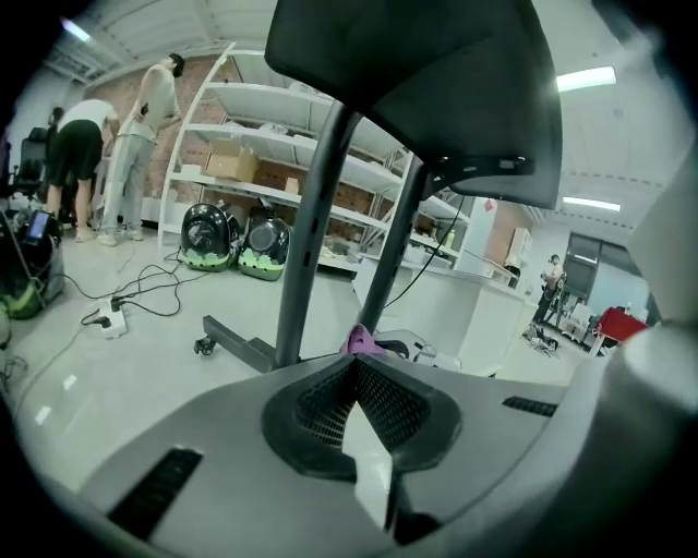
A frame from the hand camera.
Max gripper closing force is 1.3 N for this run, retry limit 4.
What is the distance between the camera and the surface at [346, 335]?
~718 millimeters

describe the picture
A fisheye view of a bright workshop with a black stand up close, white shelving against a brick wall, two black and green rounded cases and cables on the floor, and a few people in the background.

Check if the surface at [201, 275] is closer to camera than the surface at [429, 234]. (yes/no)
yes

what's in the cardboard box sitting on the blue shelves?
The shelves are white, not blue, and the box's contents can't be made out from here.

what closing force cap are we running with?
The closing force is capped at 1.3 N.

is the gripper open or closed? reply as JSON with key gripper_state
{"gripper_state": "closed"}

